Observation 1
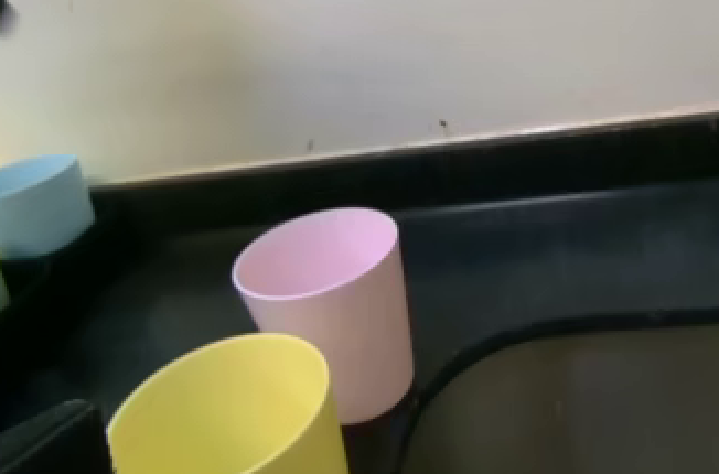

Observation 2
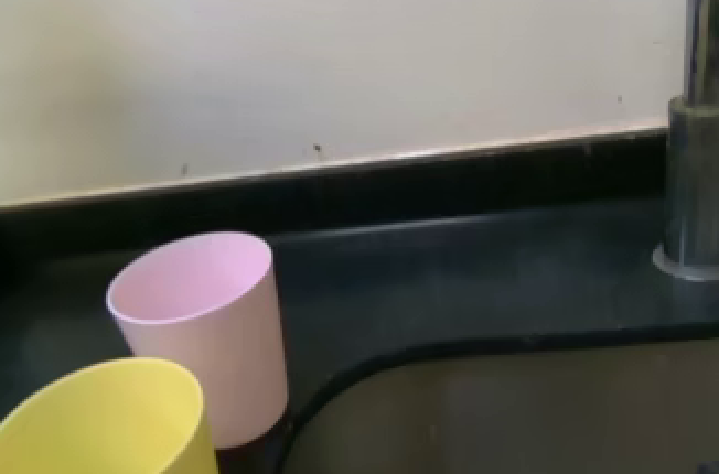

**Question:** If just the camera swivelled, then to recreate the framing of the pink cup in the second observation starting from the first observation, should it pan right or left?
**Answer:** Right.

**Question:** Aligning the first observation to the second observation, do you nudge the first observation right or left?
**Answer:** Left.

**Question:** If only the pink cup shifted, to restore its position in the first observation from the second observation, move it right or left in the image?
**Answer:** Right.

